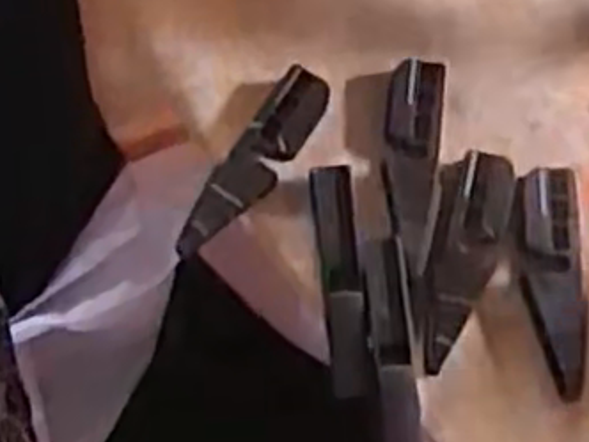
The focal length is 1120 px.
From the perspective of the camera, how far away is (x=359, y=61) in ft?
1.146

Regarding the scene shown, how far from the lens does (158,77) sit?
0.348 meters

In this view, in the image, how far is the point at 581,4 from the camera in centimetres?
35.5

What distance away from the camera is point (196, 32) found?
13.74 inches

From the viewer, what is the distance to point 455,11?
1.158ft

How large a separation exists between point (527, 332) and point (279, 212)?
0.268 feet

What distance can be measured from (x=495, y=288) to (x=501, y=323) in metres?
0.011

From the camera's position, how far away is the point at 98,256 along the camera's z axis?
20.02 inches

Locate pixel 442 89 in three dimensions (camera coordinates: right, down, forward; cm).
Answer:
(4.5, -4.0, 34.3)

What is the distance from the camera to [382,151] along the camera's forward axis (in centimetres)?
34.6

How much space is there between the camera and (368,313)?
0.327m

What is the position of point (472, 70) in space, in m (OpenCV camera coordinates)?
(0.055, -0.047, 0.350)

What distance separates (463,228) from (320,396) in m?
0.496

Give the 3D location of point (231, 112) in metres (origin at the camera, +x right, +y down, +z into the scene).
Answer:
(-0.020, -0.034, 0.345)

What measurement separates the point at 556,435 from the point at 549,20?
0.417 ft

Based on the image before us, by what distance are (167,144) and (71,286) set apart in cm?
7.8

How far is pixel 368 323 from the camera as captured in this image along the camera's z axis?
329mm
